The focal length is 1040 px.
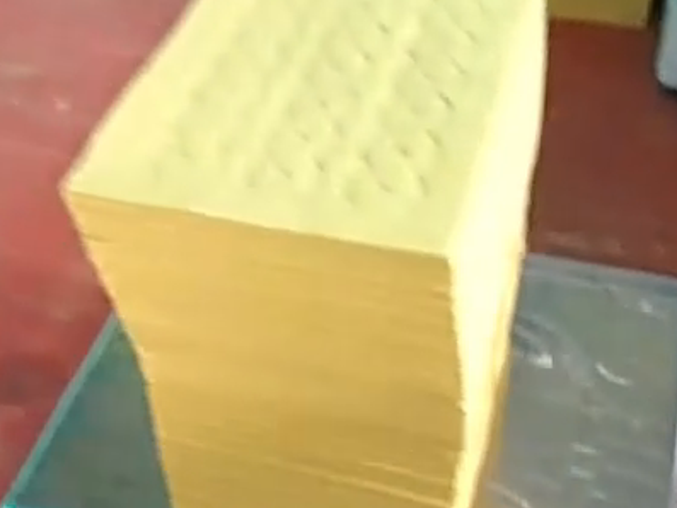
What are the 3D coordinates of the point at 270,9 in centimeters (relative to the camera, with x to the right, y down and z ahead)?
(-2.4, -8.7, 36.9)

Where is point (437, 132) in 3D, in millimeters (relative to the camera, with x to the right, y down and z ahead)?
(30, -37, 318)

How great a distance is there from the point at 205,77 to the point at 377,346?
0.348 ft

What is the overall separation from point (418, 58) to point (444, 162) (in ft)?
0.174

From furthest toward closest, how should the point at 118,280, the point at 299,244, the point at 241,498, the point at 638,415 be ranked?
1. the point at 638,415
2. the point at 241,498
3. the point at 118,280
4. the point at 299,244

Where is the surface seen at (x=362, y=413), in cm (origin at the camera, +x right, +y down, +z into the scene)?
(0.8, 5.6, 36.3)

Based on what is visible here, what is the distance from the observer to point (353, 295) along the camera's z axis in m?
0.306

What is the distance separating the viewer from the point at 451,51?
0.346 m

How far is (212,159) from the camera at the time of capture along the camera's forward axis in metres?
0.316

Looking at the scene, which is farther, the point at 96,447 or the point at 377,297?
the point at 96,447

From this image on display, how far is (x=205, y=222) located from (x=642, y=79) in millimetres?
583

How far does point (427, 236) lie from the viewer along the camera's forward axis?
284 mm

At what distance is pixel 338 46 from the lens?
0.354 metres

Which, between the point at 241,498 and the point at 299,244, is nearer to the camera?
the point at 299,244

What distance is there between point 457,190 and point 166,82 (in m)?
0.108

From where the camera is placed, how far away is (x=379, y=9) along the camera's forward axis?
0.365 meters

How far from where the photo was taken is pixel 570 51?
0.815 metres

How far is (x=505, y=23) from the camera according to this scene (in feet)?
1.158

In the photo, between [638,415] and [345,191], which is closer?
[345,191]

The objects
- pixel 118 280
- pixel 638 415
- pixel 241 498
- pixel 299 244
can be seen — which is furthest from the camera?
pixel 638 415

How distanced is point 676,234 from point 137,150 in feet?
1.587

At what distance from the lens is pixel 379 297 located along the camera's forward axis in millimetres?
303
